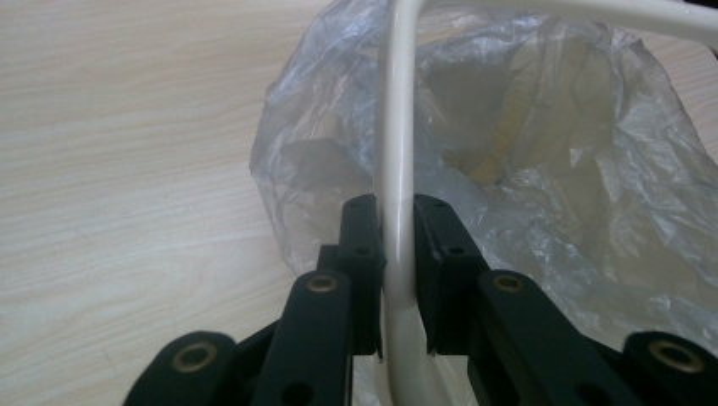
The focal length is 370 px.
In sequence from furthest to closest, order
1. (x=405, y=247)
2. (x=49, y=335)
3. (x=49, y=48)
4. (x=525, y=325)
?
(x=49, y=48), (x=49, y=335), (x=405, y=247), (x=525, y=325)

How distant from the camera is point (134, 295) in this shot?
24.4 cm

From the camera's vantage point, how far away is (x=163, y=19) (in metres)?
0.297

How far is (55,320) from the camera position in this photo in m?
0.232

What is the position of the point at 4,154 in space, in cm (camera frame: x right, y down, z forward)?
(-24.3, -3.3, 25.0)

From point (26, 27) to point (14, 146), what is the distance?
0.095 metres

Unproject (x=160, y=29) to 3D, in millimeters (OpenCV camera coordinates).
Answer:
(-161, -141, 295)

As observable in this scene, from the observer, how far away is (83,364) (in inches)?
9.02

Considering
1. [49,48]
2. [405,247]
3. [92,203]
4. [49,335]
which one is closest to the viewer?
[405,247]

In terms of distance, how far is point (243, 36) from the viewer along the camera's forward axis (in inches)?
12.10

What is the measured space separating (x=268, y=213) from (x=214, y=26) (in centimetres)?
16.9

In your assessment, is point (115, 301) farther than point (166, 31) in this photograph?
No

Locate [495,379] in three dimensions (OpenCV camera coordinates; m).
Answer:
(0.025, 0.032, 0.066)

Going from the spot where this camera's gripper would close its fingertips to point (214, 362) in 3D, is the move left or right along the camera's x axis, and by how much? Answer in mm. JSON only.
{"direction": "left", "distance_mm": 32}

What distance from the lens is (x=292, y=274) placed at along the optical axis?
0.873 ft

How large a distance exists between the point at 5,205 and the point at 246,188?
0.155 m

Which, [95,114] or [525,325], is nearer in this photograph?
[525,325]

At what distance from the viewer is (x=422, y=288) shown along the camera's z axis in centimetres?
8.6

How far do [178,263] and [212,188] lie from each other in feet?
0.189

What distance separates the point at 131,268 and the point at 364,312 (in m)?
0.230

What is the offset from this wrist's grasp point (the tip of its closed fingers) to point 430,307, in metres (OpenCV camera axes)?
(0.006, 0.016, -0.032)

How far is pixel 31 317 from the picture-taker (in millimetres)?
230

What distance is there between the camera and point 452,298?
77 millimetres

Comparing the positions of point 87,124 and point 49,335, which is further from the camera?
point 87,124

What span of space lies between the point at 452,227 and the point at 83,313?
259 mm

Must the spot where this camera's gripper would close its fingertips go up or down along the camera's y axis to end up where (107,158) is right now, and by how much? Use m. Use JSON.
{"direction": "up", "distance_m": 0.040}

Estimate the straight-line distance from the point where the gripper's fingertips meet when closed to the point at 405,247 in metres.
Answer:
0.023
